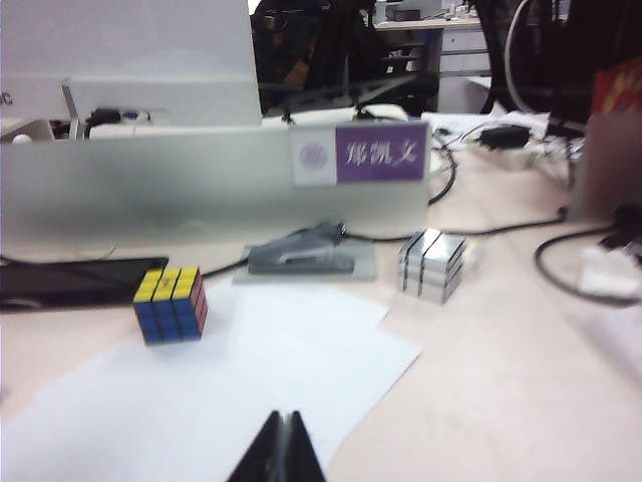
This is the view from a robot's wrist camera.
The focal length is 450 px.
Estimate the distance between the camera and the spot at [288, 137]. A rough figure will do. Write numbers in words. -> Five hundred ninety-five millimetres.
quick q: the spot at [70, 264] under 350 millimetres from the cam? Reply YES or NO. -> NO.
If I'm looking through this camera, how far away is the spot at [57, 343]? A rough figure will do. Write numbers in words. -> Four hundred ninety millimetres.
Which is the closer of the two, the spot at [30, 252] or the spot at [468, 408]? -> The spot at [468, 408].
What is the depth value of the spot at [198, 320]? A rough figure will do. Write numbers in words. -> Four hundred seventy-eight millimetres.
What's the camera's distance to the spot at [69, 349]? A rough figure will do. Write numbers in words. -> Four hundred eighty-one millimetres.
